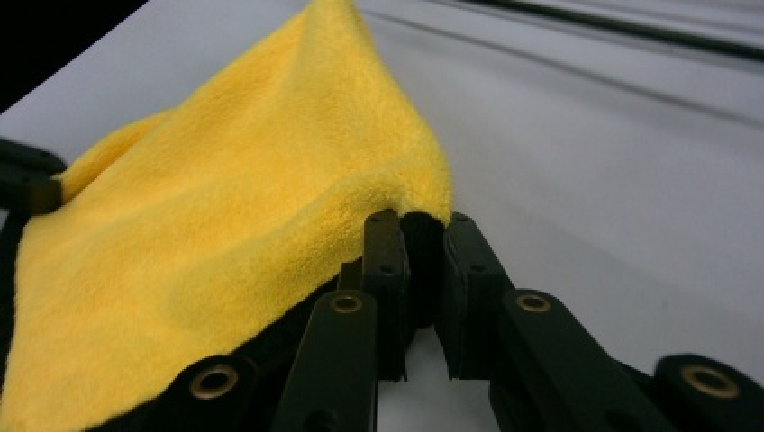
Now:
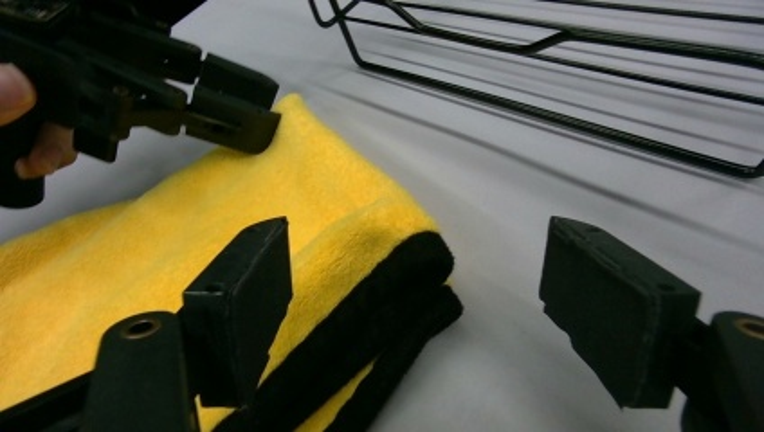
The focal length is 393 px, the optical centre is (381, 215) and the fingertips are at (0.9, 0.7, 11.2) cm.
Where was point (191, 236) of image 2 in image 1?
[218, 167]
